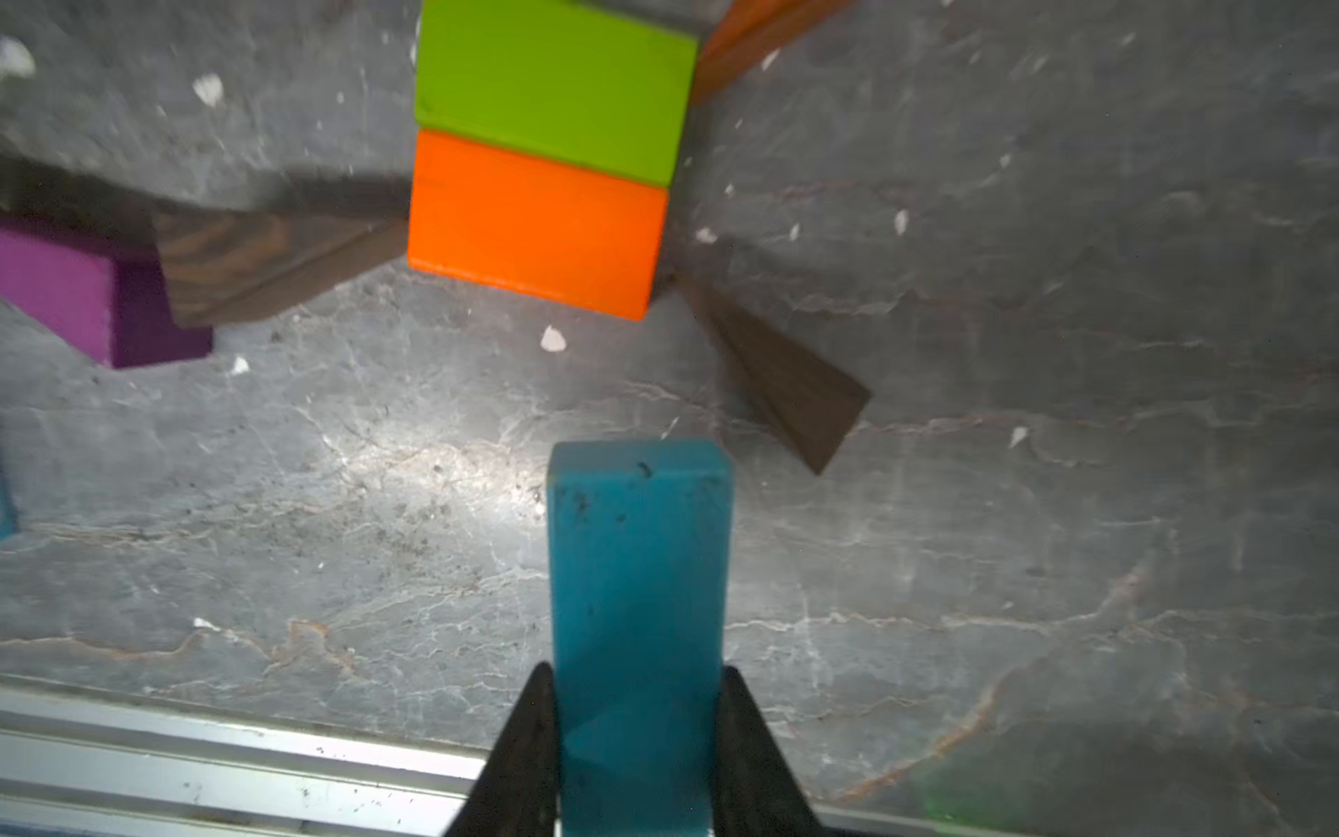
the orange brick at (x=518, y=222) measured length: 0.059 metres
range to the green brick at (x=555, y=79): 0.106 metres
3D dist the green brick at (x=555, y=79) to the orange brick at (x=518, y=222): 0.030 metres
